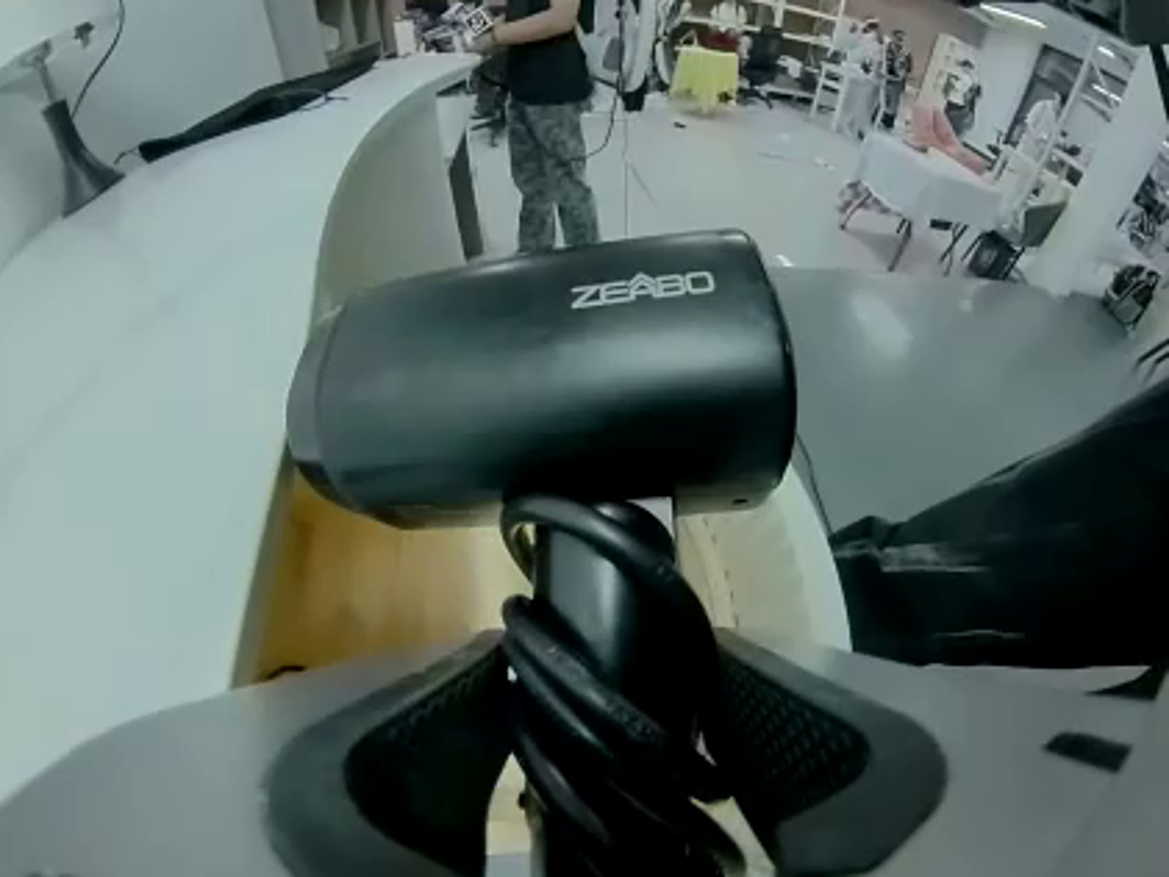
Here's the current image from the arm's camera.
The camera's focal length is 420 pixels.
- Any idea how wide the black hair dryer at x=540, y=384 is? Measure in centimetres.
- approximately 6.2 centimetres
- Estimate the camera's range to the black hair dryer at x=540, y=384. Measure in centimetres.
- approximately 9.6 centimetres
